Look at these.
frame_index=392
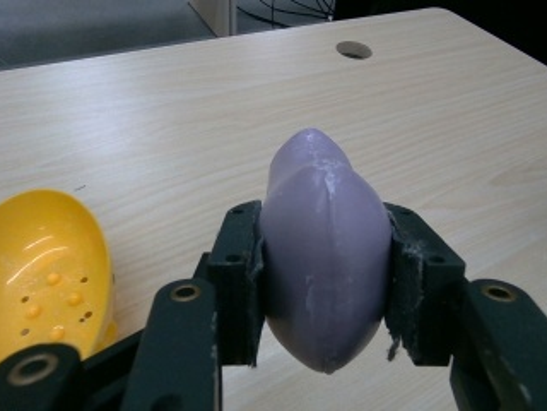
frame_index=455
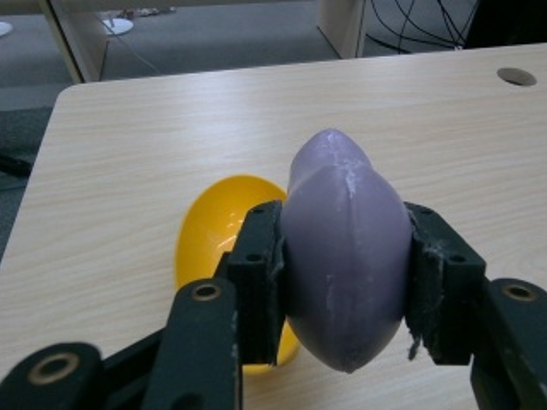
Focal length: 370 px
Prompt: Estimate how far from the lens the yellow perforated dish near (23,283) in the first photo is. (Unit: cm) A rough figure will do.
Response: about 23 centimetres

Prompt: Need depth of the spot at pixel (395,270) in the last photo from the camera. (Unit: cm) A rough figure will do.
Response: about 8 centimetres

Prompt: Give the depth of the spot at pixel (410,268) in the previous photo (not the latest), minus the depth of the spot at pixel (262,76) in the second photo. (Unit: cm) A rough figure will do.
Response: -38 centimetres

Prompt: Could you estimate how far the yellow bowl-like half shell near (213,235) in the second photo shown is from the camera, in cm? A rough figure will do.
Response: about 25 centimetres

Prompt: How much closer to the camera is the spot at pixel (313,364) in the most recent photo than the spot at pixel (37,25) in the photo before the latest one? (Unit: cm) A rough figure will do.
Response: 191 centimetres

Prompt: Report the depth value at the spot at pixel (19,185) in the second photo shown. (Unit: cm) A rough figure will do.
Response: about 130 centimetres

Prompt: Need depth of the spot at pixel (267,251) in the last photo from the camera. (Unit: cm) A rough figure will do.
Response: about 8 centimetres

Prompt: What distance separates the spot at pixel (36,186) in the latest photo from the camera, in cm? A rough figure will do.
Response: about 33 centimetres

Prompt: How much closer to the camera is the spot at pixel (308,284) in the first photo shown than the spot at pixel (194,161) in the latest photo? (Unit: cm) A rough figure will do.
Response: 27 centimetres

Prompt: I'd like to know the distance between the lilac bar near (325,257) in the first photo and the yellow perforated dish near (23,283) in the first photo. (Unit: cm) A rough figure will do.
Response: about 22 centimetres

